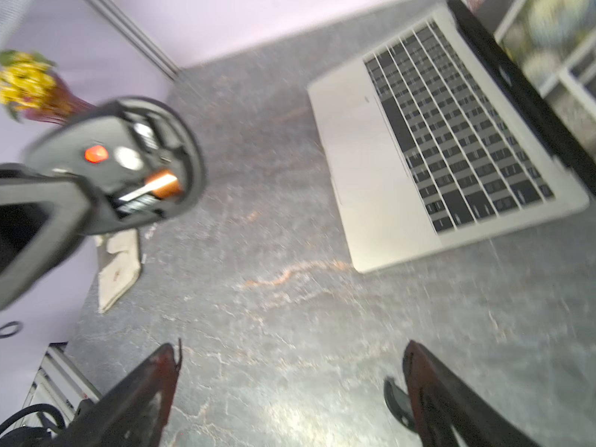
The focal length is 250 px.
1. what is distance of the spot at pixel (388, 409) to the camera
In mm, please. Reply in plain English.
Its depth is about 252 millimeters.
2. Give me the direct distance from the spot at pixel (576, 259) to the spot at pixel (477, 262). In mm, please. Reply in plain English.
Just about 69 millimeters.
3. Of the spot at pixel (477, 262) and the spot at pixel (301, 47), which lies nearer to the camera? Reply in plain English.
The spot at pixel (477, 262).
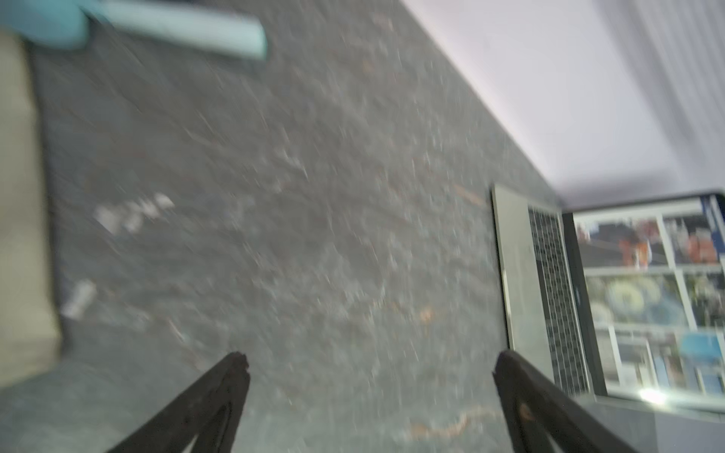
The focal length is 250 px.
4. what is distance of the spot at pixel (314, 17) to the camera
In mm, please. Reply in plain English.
Its depth is about 283 millimeters.
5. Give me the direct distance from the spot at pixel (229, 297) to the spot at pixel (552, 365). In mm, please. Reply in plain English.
Just about 440 millimeters.
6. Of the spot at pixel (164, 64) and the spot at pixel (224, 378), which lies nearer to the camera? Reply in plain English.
The spot at pixel (224, 378).
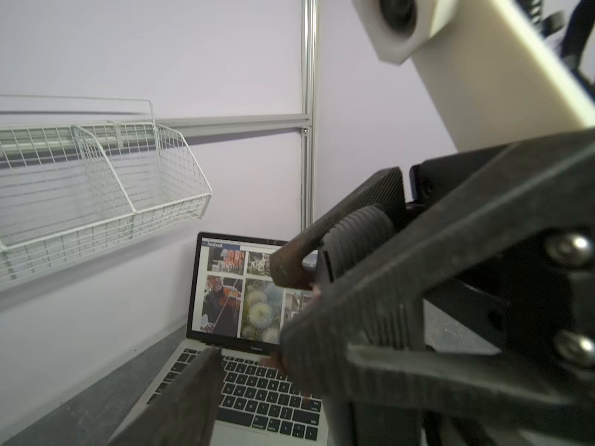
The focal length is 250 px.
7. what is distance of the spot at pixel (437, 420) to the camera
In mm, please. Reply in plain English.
Its depth is about 68 millimeters.
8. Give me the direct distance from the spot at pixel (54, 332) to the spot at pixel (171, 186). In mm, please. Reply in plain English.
Just about 290 millimeters.
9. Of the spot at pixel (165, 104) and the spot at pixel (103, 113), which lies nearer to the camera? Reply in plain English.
The spot at pixel (103, 113).
